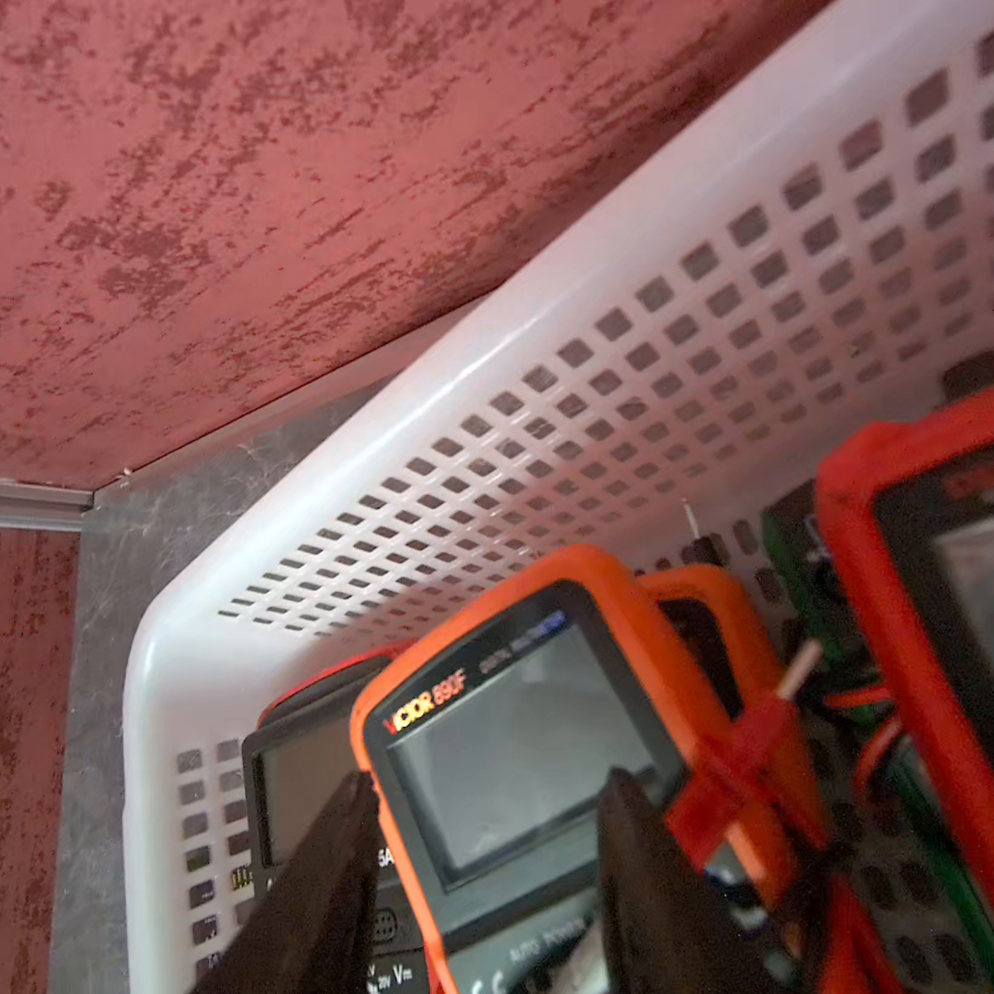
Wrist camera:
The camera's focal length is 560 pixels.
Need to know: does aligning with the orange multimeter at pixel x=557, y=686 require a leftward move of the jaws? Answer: no
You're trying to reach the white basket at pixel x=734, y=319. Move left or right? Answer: right
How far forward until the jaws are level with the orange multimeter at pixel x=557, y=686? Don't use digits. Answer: three centimetres
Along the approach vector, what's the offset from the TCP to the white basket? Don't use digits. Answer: seven centimetres
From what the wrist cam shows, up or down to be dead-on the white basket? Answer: up
